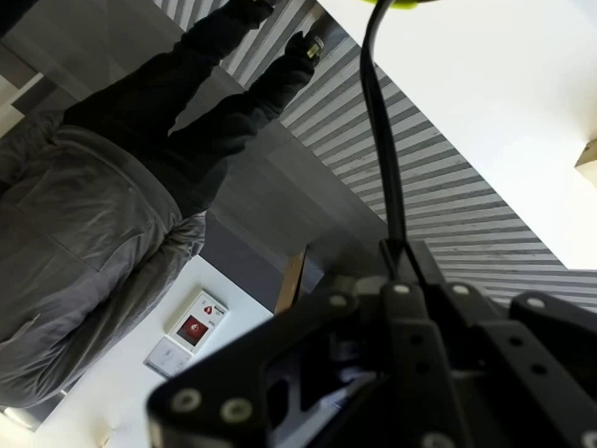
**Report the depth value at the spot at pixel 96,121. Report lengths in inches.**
The spot at pixel 96,121 sits about 44.0 in away.

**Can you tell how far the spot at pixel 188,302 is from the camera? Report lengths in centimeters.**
Somewhere near 486.4 cm.

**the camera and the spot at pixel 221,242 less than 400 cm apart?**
No.

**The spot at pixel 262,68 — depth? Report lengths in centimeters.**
208.1 cm from the camera.

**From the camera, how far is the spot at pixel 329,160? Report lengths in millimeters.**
Roughly 2434 mm from the viewpoint.

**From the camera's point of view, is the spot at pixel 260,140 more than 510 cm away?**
No.

